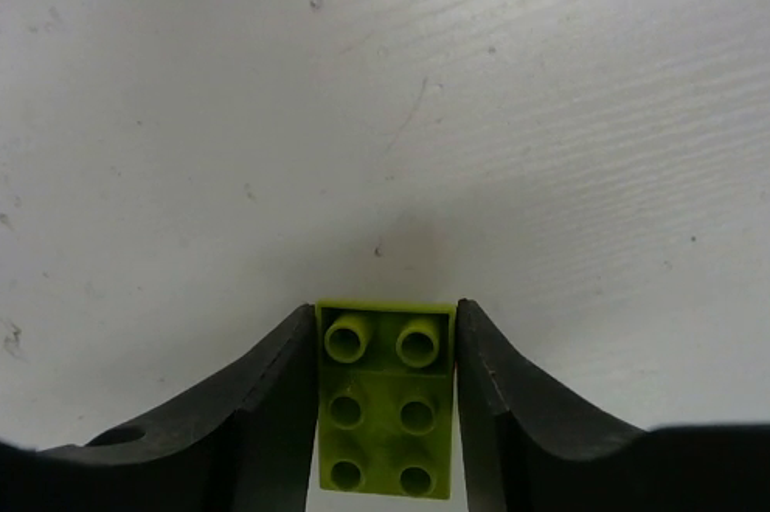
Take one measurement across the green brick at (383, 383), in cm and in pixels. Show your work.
Actual size ≈ 4.4 cm
Edges: (380, 492), (386, 304)
Size in pixels = √((386 − 380)² + (492 − 304)²) = 188 px
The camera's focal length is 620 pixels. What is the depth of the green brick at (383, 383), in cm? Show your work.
Distance = focal length × actual size / size in pixels = 620 × 4.4 / 188 = 14.5 cm
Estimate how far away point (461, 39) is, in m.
0.149
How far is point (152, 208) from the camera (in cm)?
16.4
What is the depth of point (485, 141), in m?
0.154
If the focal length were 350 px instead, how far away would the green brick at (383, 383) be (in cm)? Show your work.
Distance = focal length × actual size / size in pixels = 350 × 4.4 / 188 = 8.2 cm
